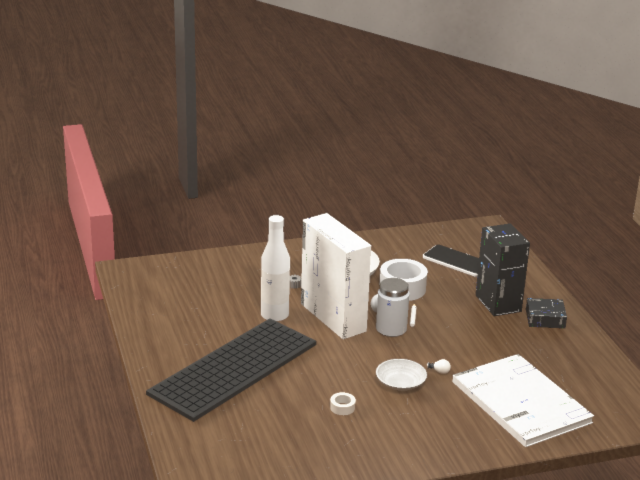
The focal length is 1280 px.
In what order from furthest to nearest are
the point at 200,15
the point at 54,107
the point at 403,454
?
the point at 200,15, the point at 54,107, the point at 403,454

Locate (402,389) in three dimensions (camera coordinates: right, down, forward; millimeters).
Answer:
(161, 292, 2504)

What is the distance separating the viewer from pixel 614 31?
5570mm

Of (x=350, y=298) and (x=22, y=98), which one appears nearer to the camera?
(x=350, y=298)

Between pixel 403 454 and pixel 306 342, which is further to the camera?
pixel 306 342

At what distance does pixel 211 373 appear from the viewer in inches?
99.82

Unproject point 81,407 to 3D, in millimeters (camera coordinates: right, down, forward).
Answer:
(-666, 468, 3585)

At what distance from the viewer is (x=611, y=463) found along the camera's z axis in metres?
3.434

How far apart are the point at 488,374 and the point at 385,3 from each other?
3.982m

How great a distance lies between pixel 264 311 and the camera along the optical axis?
8.991 ft

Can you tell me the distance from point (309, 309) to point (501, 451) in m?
0.594

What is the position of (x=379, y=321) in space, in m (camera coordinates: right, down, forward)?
(0.125, 0.171, 2.691)

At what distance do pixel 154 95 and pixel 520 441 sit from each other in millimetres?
3532

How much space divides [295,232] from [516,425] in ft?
7.205

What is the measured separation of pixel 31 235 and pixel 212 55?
1.876m

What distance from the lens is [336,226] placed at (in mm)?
2682

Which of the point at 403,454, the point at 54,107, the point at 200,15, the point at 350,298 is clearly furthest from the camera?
the point at 200,15

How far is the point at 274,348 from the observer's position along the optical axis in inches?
103.04

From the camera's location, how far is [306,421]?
243.2 cm

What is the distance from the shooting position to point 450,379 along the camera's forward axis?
2.568m

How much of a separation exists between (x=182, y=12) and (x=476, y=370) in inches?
88.92

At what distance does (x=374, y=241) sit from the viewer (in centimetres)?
306.6
